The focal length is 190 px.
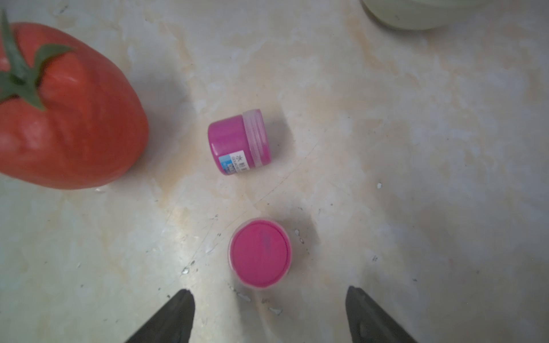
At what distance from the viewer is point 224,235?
0.431 feet

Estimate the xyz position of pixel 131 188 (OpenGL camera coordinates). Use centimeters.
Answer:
(-10.3, -0.5, -14.2)

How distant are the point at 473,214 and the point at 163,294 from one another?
8.15 inches

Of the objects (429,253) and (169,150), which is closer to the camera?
(429,253)

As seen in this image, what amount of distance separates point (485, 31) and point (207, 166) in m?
0.23

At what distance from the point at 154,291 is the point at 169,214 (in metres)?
0.05

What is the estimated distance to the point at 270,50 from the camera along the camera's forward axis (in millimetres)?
156

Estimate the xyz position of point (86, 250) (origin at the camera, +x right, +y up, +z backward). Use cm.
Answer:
(-13.1, -4.6, -13.6)

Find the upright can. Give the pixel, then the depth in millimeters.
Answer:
(260,252), 96 millimeters

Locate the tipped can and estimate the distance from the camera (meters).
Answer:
[237, 142], 0.112 meters

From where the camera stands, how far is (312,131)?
0.462 feet

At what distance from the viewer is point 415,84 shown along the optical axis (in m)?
0.14

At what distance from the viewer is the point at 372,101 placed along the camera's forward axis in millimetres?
142

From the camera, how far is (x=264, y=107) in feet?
0.48

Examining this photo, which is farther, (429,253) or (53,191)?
(53,191)

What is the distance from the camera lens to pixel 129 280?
13.0 cm

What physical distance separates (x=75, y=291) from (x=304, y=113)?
0.20 metres

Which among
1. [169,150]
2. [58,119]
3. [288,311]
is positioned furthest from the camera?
[169,150]

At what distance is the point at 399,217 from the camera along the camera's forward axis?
126 millimetres
